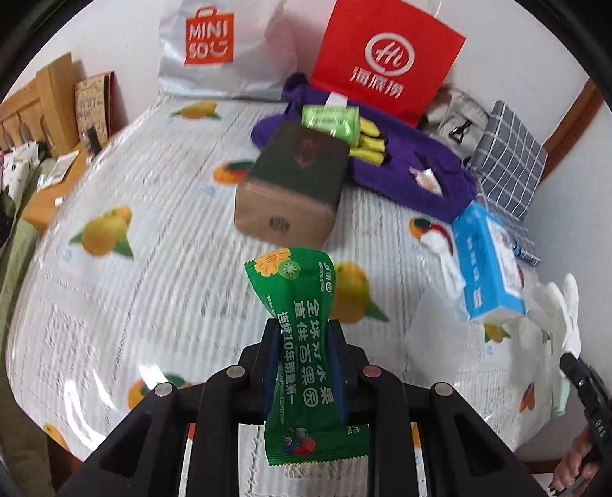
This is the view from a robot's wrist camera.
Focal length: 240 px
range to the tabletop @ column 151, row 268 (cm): 17.6
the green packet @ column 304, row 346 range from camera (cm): 11.3
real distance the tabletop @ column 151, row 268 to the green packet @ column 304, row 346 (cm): 15.1
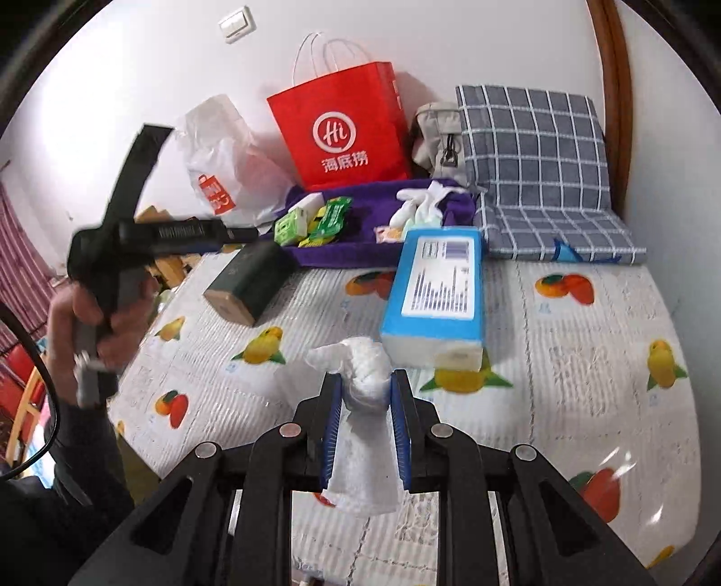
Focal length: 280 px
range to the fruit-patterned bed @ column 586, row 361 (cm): 21.1
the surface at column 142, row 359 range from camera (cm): 40.0
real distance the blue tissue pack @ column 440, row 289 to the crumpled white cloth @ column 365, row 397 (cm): 15.9
